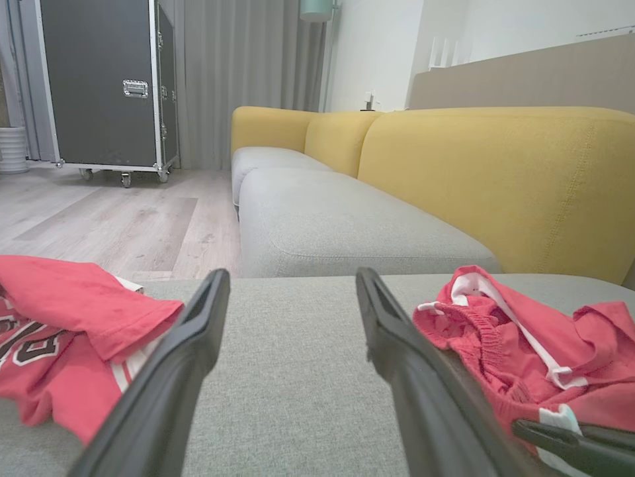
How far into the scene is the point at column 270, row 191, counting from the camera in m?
The camera is 1.05 m from the point at column 270, row 191.
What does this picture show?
A gripper's two dark fingers reach over a grey surface with red clothes on either side, with a grey and yellow sofa and a wheeled case in the room beyond.
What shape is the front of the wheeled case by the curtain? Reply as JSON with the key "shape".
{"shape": "rectangle"}
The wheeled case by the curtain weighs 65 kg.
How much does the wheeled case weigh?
65 kg
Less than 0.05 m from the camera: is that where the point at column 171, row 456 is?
No.
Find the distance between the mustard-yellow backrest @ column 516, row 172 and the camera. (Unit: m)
It's 0.81 m away.
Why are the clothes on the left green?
They aren't green; they're red.
